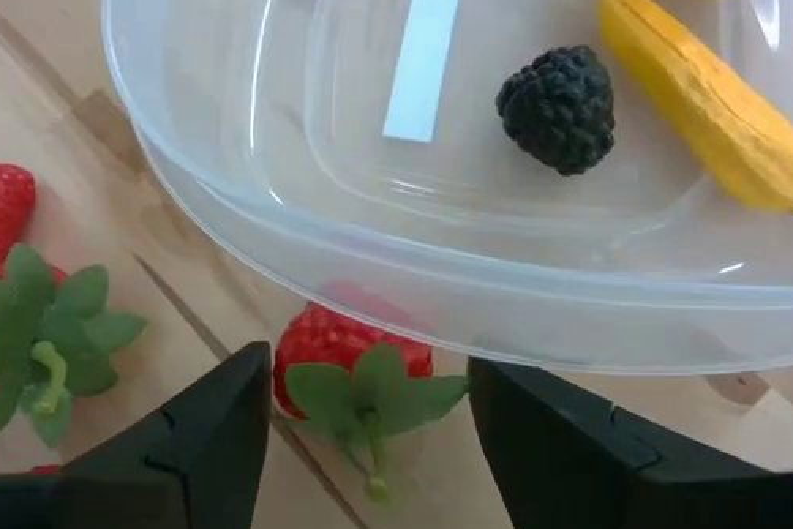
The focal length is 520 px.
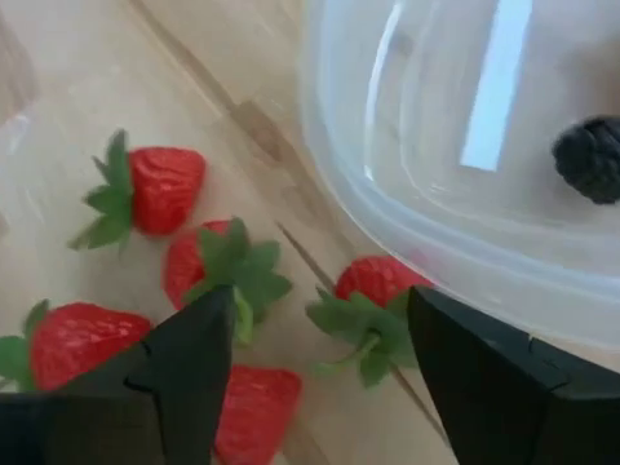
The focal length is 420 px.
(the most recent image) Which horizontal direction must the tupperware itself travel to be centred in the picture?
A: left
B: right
A
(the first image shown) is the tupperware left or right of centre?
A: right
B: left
B
